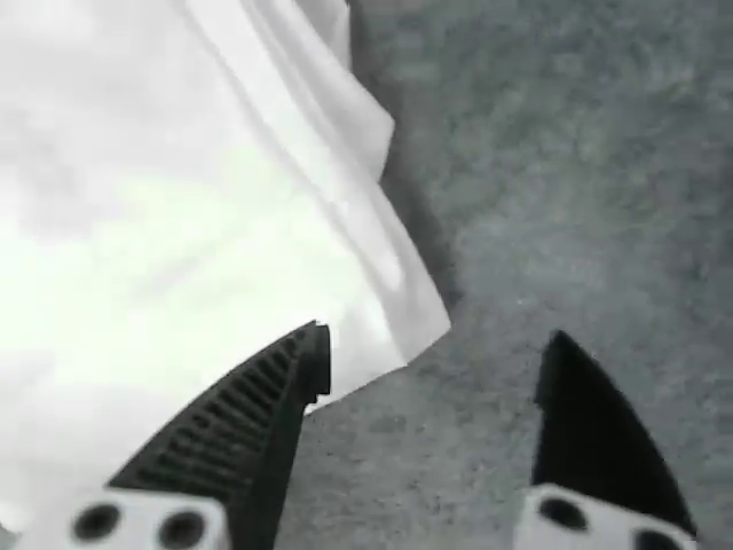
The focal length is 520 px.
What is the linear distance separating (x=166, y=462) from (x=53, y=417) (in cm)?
13.1

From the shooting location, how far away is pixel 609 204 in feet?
0.463

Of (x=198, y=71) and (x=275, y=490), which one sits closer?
(x=275, y=490)

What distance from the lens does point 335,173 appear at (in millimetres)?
136

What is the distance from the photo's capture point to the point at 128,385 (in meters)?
0.178

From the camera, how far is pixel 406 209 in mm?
146

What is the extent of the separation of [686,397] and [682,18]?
0.114 meters

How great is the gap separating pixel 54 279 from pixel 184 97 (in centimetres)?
7.4

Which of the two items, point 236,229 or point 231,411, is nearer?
point 231,411

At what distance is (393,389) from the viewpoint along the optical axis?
174 millimetres

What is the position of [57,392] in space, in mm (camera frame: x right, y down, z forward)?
(-106, 44, 183)

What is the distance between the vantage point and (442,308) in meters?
0.159

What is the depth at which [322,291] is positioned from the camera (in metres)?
0.154

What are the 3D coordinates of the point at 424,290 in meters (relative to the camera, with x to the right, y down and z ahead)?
(0.019, 0.007, 0.153)

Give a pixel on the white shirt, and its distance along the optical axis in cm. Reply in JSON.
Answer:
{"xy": [172, 207], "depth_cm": 14.8}

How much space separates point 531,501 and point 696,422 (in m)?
0.131

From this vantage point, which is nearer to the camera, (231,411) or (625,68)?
(231,411)

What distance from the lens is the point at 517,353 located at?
16.4 cm
